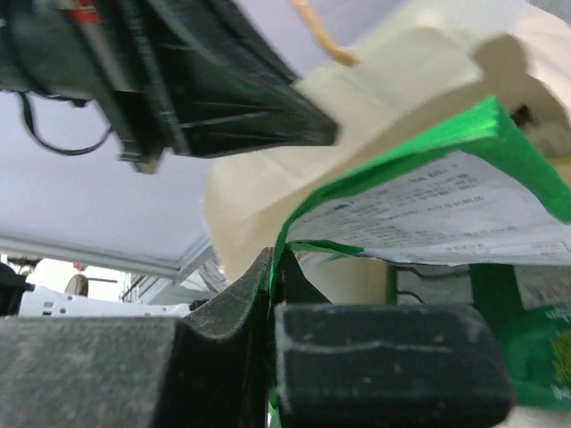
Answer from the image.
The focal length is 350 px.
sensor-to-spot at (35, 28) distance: 0.136 m
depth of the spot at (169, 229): 0.767 m
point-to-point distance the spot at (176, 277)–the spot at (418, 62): 0.807 m
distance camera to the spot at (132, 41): 0.129 m
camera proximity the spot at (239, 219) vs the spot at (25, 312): the spot at (239, 219)
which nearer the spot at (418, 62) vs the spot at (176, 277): the spot at (418, 62)
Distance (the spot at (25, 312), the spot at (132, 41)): 0.330 m
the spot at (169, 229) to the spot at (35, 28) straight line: 0.661 m
